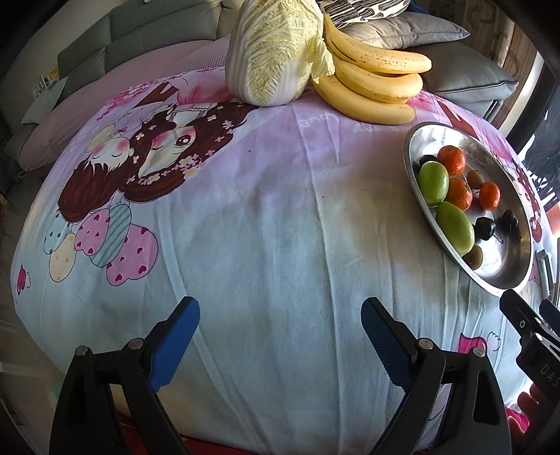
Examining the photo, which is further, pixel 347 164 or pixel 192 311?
pixel 347 164

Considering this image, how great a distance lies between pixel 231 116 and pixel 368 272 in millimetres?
241

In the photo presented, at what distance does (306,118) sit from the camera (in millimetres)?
226

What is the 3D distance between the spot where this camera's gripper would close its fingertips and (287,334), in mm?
31

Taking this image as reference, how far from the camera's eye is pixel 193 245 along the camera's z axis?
0.166m

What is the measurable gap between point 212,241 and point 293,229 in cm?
6.6

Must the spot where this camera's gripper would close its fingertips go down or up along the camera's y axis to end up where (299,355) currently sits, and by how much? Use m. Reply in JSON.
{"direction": "down", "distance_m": 0.043}

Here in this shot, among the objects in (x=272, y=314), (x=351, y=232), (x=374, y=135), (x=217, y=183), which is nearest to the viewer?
(x=272, y=314)

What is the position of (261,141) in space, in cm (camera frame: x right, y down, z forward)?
(-1.8, -10.6, 21.3)

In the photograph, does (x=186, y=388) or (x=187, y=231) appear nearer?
(x=186, y=388)

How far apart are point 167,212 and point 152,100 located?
0.275m

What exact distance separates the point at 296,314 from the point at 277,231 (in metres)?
0.066

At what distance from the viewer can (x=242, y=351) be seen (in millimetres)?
132

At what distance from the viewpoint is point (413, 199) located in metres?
0.181

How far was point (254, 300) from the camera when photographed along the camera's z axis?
0.483 ft

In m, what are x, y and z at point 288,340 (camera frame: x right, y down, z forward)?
(0.006, 0.068, 0.135)

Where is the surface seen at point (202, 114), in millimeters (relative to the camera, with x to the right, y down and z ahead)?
(-105, -174, 245)

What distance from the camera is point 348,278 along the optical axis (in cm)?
15.2

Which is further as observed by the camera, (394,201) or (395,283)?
(394,201)

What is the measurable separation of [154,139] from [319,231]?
241mm

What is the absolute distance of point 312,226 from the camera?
171 millimetres

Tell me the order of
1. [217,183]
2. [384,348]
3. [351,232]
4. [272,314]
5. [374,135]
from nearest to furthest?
[384,348], [272,314], [351,232], [217,183], [374,135]

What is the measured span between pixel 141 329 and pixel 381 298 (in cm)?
19.0

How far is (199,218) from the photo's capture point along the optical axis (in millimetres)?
177

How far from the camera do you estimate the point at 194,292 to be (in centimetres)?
15.0

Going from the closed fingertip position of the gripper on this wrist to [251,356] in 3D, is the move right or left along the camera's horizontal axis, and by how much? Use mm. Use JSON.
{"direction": "left", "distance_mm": 18}

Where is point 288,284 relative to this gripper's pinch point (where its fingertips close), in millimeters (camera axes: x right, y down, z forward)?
(7, -3, 21)
